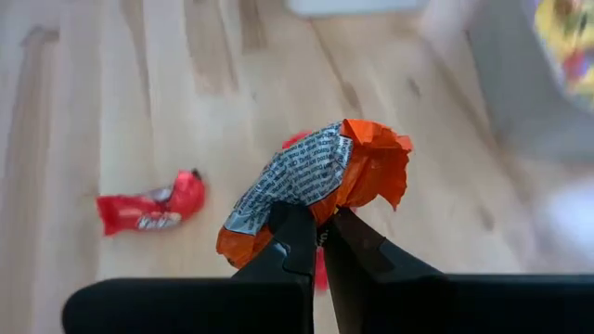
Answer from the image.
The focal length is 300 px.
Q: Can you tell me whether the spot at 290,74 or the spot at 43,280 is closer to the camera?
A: the spot at 43,280
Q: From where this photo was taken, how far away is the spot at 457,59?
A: 32.8 cm
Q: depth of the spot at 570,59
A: 27.5 cm
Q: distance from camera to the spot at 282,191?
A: 10.4 cm
